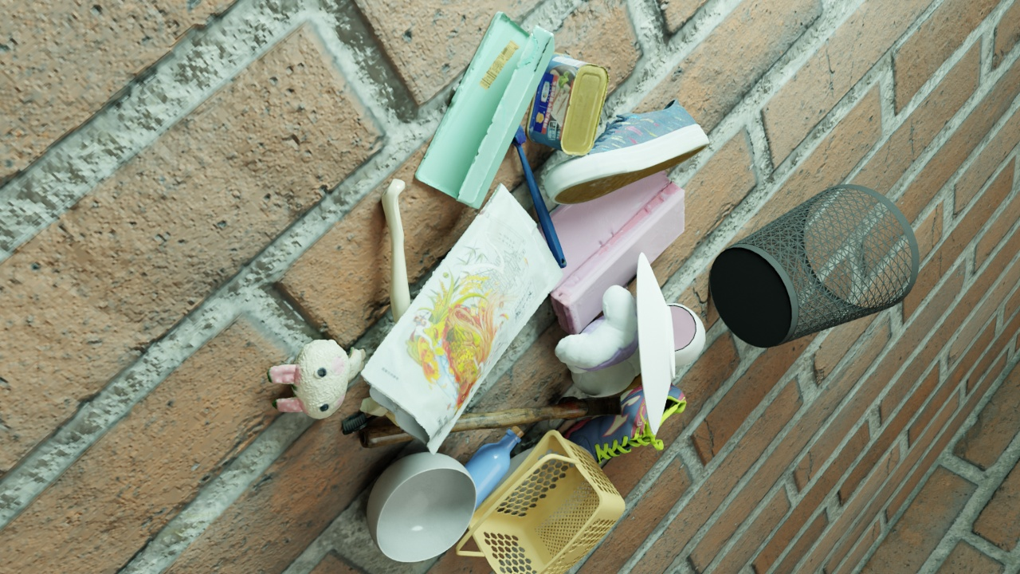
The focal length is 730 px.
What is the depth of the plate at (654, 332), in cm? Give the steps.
Edges: (642, 253), (657, 432)
Real size across the line of sight: about 22.6 cm
Size in pixels = sqrt((657 - 642)^2 + (432 - 253)^2) = 180 px
Distance from the camera = focal length * real size / size in pixels = 730 * 22.6 / 180 = 91.7 cm
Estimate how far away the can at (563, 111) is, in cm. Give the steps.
Edges: (582, 61), (556, 149)
Real size across the line of sight: about 9.9 cm
Size in pixels = sqrt((582 - 556)^2 + (149 - 61)^2) = 92 px
Distance from the camera = focal length * real size / size in pixels = 730 * 9.9 / 92 = 78.6 cm
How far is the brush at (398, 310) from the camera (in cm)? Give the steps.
Edges: (403, 181), (379, 416)
Real size across the line of sight: about 24.6 cm
Size in pixels = sqrt((403 - 379)^2 + (416 - 181)^2) = 236 px
Distance from the camera = focal length * real size / size in pixels = 730 * 24.6 / 236 = 76.1 cm
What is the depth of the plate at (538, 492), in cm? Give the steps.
Edges: (469, 524), (606, 524)
Real size across the line of sight: about 19.4 cm
Size in pixels = 606 - 469 = 137 px
Distance from the camera = focal length * real size / size in pixels = 730 * 19.4 / 137 = 103.4 cm
